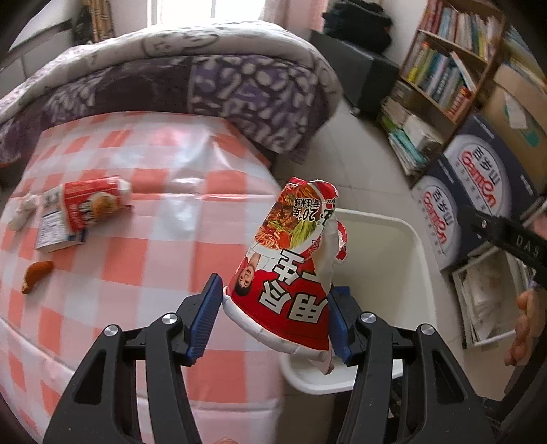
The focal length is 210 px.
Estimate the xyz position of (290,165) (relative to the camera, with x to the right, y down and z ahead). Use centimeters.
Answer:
(7.2, -20.8, 69.9)

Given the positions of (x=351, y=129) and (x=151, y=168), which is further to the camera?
(x=351, y=129)

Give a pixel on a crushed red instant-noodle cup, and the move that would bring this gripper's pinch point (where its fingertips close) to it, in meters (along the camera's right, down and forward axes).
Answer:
(291,270), offset (0.011, -0.014, -0.035)

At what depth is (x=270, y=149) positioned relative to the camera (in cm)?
41.7

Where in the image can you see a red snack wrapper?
(79, 209)

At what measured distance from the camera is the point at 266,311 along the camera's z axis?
93 millimetres

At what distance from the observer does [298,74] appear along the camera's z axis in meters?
0.370

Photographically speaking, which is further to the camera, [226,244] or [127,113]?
[127,113]

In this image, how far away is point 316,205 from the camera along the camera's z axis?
10.2 centimetres

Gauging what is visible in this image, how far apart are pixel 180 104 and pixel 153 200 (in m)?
0.267

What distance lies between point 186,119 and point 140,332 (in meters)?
0.394

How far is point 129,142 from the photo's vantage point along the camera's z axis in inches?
11.41

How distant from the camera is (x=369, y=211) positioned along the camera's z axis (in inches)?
25.68

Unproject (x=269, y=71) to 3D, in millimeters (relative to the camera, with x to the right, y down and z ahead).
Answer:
(0, -326, 355)

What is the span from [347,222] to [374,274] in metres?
0.158

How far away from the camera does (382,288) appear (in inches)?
13.37

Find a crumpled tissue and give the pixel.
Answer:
(22, 212)

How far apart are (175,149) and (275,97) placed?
22.6 centimetres

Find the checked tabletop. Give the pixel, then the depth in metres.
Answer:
[137,212], 0.230 metres

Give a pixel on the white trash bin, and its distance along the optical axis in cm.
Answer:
(418, 245), 27.0 cm

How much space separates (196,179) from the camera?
0.270m

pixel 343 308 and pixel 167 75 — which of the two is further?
pixel 167 75
